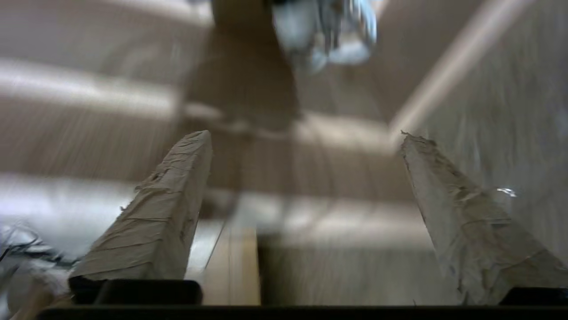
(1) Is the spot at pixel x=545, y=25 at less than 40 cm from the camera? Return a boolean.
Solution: true
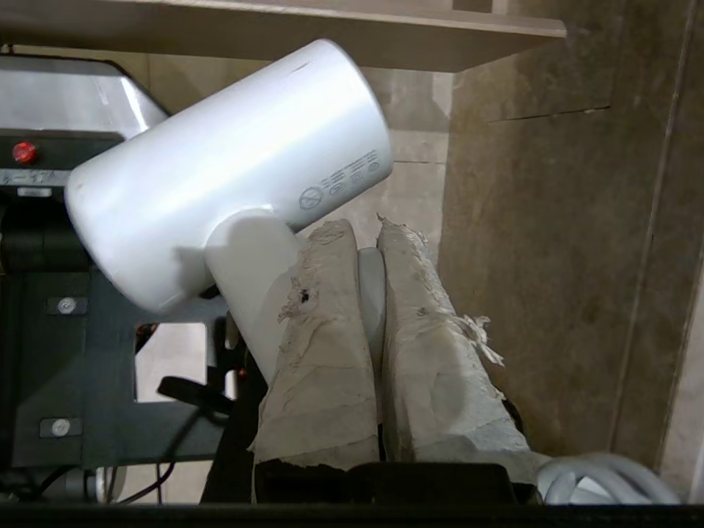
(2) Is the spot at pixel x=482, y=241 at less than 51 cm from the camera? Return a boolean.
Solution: false
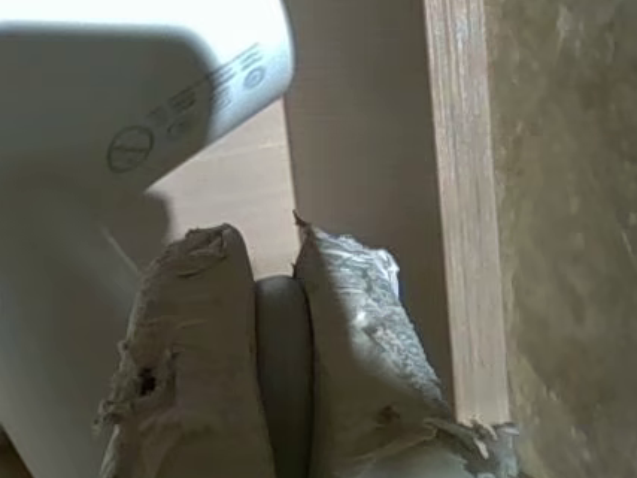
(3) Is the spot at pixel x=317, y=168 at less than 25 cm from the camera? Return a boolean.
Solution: false
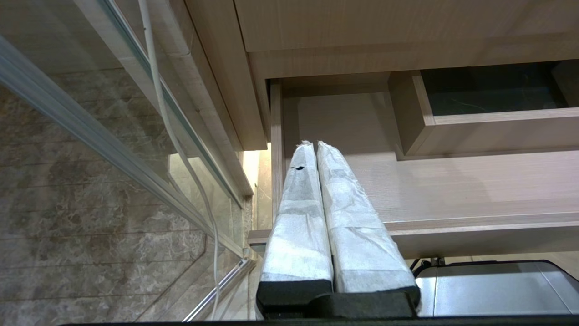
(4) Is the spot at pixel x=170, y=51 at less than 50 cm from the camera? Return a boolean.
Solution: true
